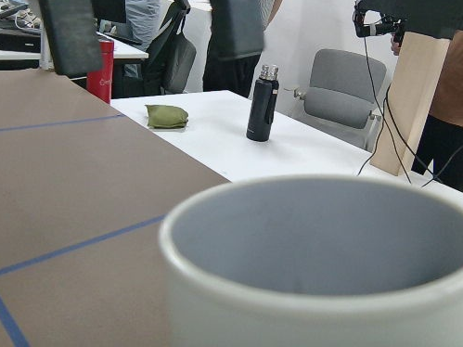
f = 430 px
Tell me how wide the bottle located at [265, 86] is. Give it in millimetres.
Approx. 65 mm
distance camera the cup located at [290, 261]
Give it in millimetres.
Approx. 153 mm
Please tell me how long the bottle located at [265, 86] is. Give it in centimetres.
Approx. 22.6 cm
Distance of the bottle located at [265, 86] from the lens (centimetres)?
Approx. 122.3 cm
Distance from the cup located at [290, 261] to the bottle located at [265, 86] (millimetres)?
Approx. 1082 mm
